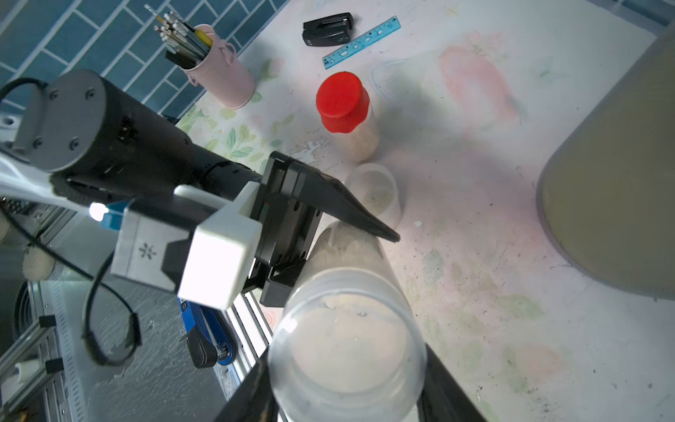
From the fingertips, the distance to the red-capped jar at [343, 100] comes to 11.4in.
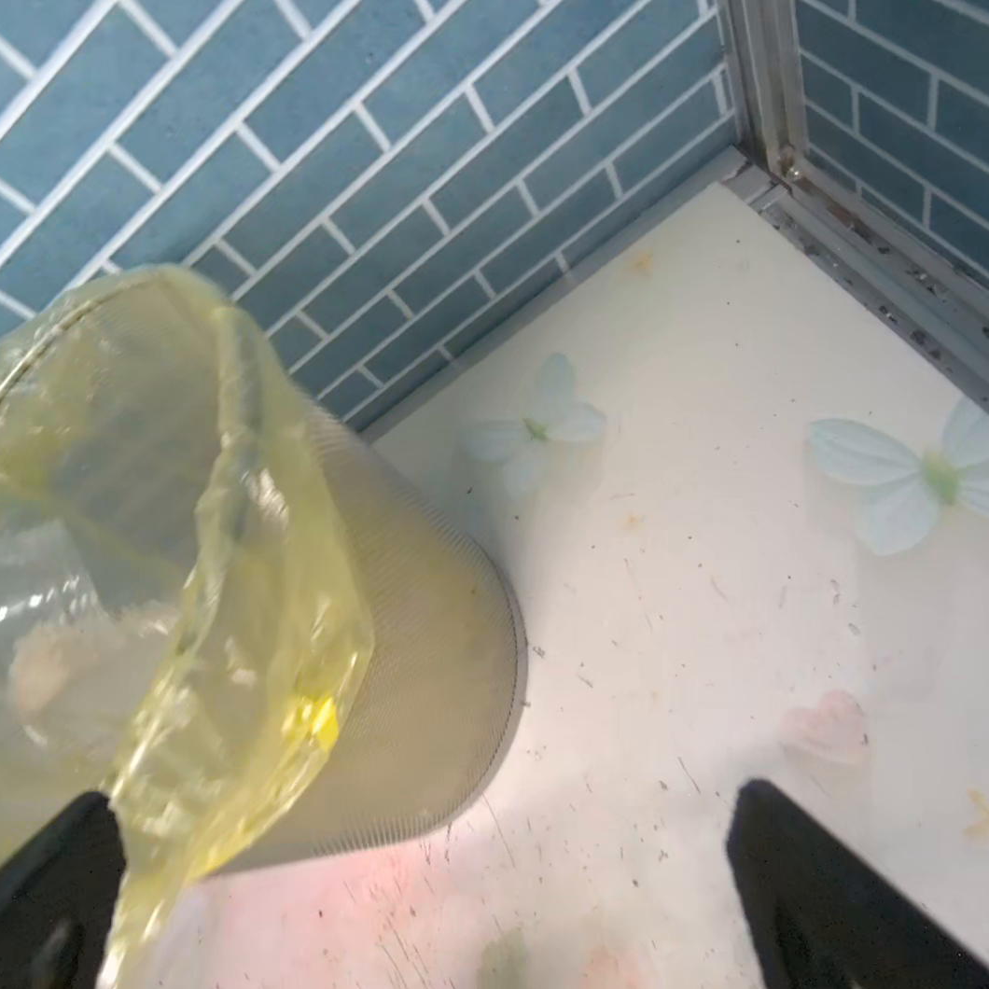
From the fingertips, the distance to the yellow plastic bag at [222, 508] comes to 4.6in.
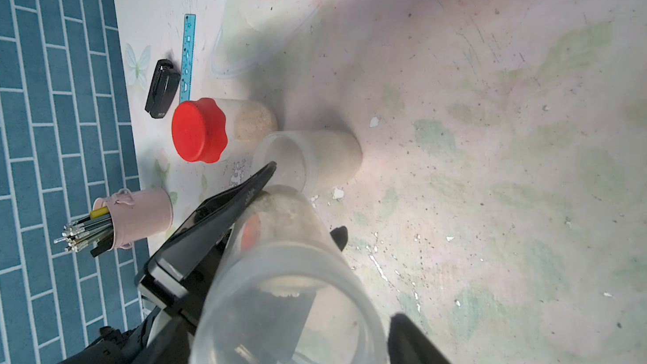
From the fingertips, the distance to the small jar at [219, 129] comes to 10.4in.
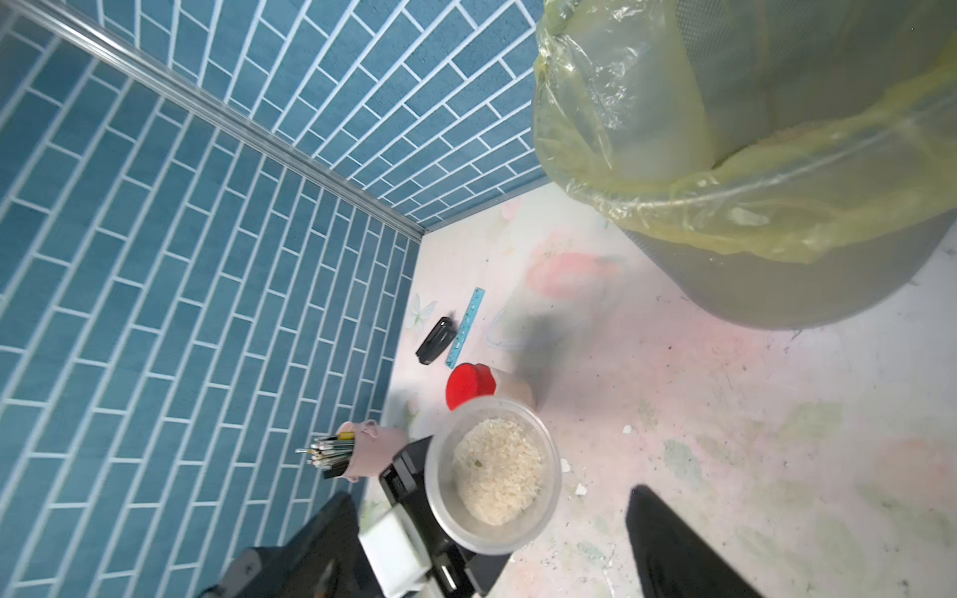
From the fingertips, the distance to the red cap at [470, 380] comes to 13.6in.
